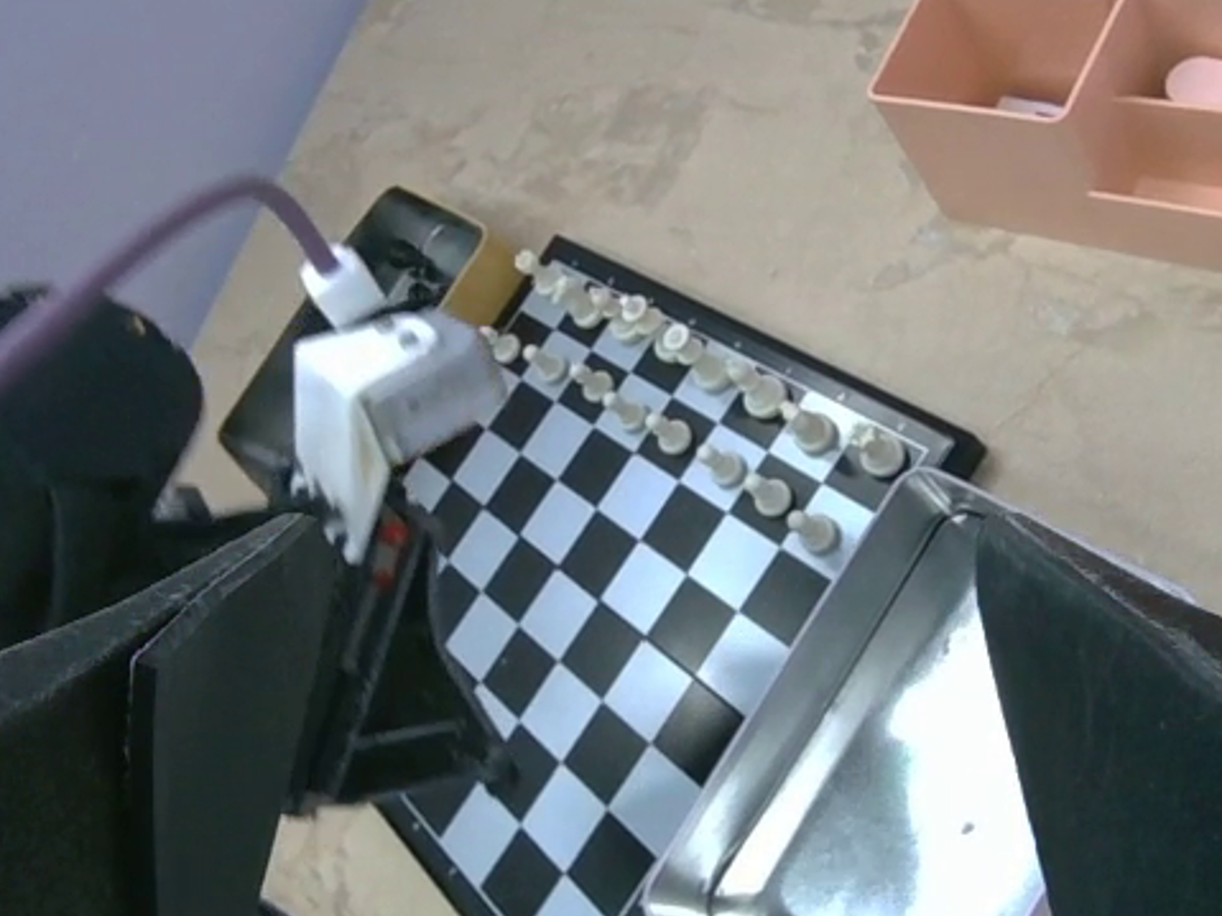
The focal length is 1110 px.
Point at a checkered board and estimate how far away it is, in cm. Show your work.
Pixel: (628, 595)
Endpoints: (443, 890), (696, 382)
Apparent span = √((696 - 443)² + (890 - 382)²) = 568 px
Actual span ≈ 24.9 cm
Distance = focal length · actual span / apparent span = 1110 · 24.9 / 568 = 48.7 cm
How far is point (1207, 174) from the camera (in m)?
0.415
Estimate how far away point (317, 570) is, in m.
0.144
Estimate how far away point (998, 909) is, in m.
0.371
